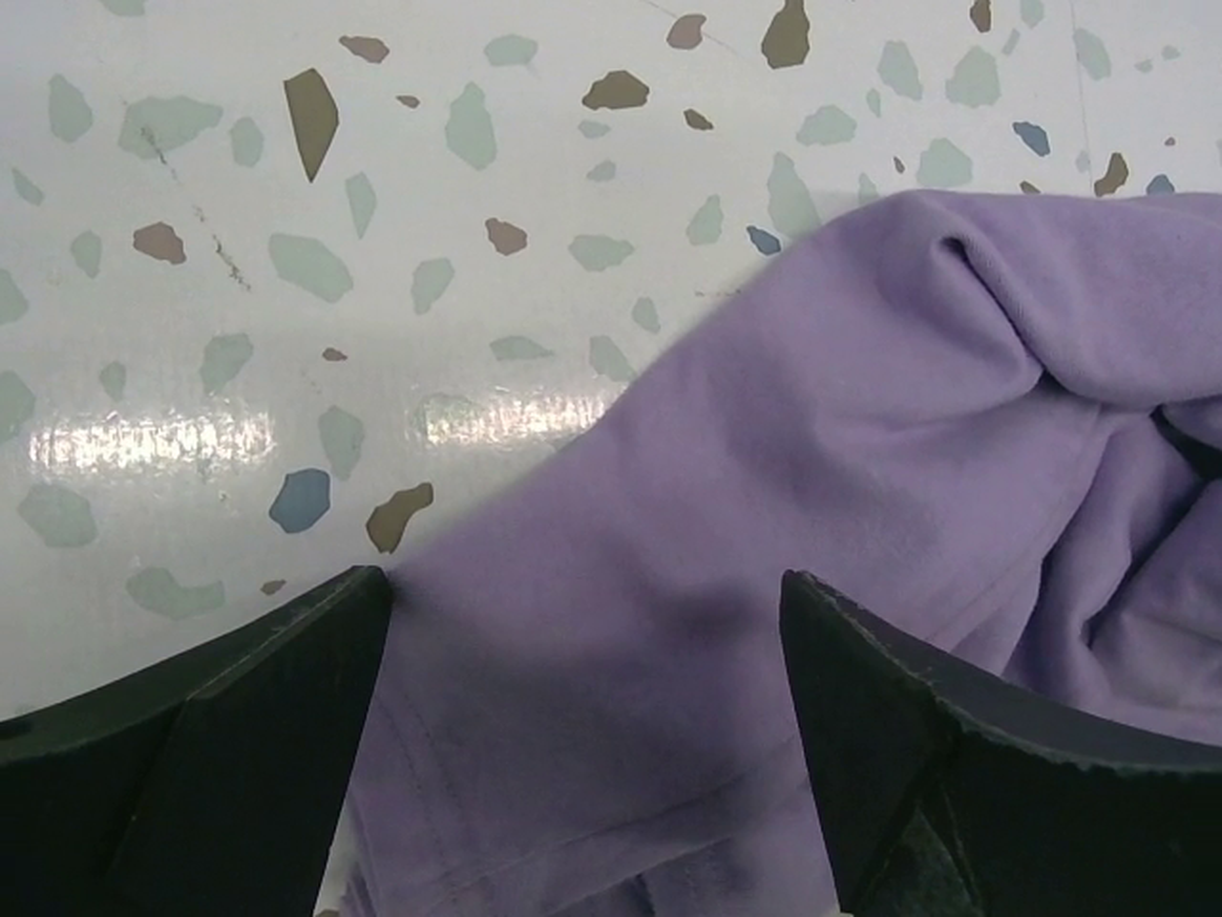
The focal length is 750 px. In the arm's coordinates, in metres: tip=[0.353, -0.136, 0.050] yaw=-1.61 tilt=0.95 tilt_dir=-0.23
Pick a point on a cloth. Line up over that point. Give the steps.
Cloth: at (860, 421)
Going straight down, the gripper lands at: (560, 580)
Error right in the picture: about 0.071 m
Error up in the picture: about 0.038 m
Picture right, in the arm's axes = (cos(yaw), sin(yaw)) = (cos(-1.61), sin(-1.61)) = (-0.039, -0.999)
Picture up, in the arm's axes = (-sin(yaw), cos(yaw)) = (0.999, -0.039)
Move = error right * picture right + error up * picture up = 0.071 * (-0.039, -0.999) + 0.038 * (0.999, -0.039) = (0.035, -0.072) m
New position = tip + move = (0.353, -0.136) + (0.035, -0.072) = (0.388, -0.208) m
Distance to move = sqrt(0.035^2 + (-0.072)^2) = 0.080 m
Lined up to begin with (within 0.02 m)? 0.080 >= 0.02, so no
